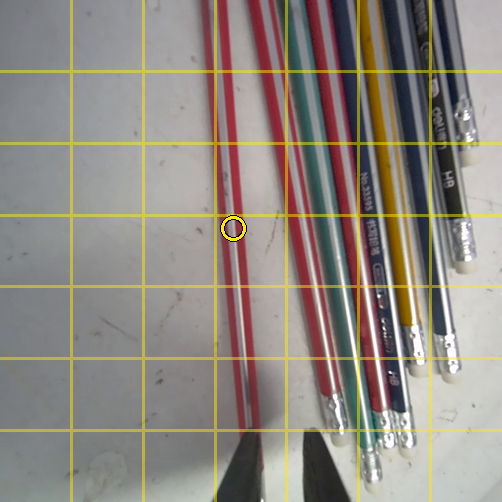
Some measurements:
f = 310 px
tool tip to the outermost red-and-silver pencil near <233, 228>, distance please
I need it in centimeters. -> About 6.5 centimetres.
